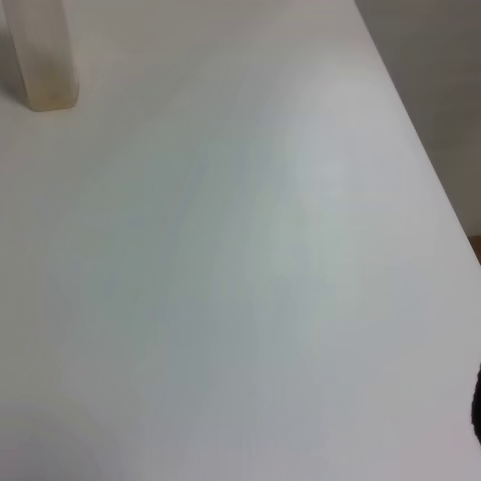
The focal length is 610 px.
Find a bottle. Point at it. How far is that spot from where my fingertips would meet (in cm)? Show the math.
Where the fingertips would meet: at (223, 393), depth ~ 12.0 cm
Bottle: at (38, 25), depth ~ 44.4 cm
Ahead = object depth - fingertip depth = 44.4 - 12.0 = 32.4 cm
Right of the fingertips ~ -12.6 cm
Down from the fingertips ~ -18.5 cm
Straight-line distance = sqrt(ahead**2 + right**2 + down**2) = sqrt(32.4**2 + (-12.6)**2 + (-18.5)**2) = 39.4 cm
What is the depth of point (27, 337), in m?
0.362
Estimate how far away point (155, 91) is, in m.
0.522
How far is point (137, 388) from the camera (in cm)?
34.5
